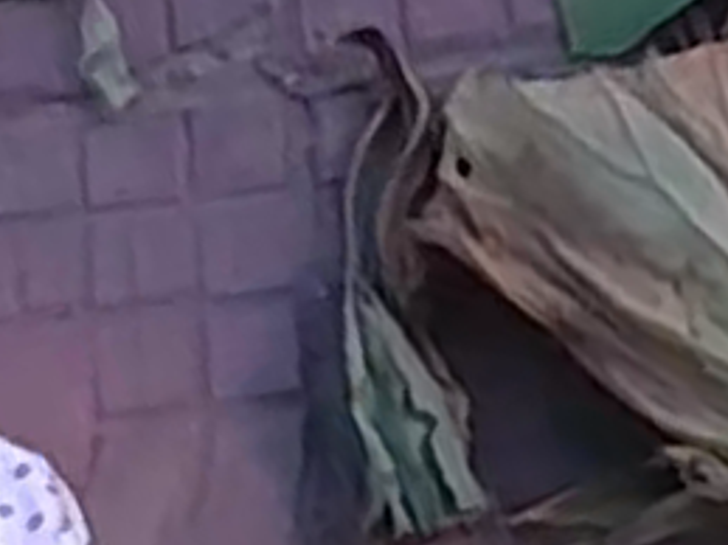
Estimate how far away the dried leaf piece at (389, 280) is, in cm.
83.8
